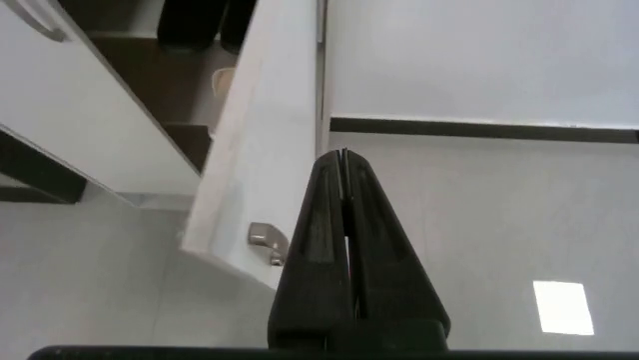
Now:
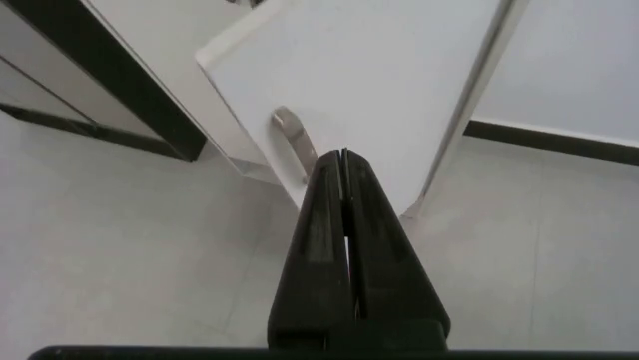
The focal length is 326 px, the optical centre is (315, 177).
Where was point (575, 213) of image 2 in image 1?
[448, 186]
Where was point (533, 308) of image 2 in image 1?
[429, 274]
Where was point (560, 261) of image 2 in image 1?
[443, 229]
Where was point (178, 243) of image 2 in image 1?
[72, 298]
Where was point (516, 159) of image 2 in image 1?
[396, 148]
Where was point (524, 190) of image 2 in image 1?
[407, 174]
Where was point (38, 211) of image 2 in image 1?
out of view
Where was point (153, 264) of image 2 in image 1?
[43, 329]
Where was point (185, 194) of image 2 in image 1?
[72, 241]
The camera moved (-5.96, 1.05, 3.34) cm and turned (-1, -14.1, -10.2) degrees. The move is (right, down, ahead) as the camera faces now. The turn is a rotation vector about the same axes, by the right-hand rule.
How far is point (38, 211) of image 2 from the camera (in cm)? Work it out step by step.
In image 1: out of view, so can't triangulate
Depth ≈ 134.4 cm
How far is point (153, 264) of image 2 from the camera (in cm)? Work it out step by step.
In image 1: (43, 329)
Lens distortion: small
Corrected for the turn = (43, 329) rotated by (1, 14.1, 10.2) degrees = (141, 263)
Shift in x = 141 − 153 = -12 px
Pixels from centre = 141 − 315 = -174 px
Depth = (focal length × move right − pixels from centre × move ahead) ÷ shift = (326 × (-5.96) − (-174) × 3.34) ÷ (-12) = (-1942.96 − (-581.16)) ÷ (-12) = -1361.8 ÷ (-12) = 113.5 cm
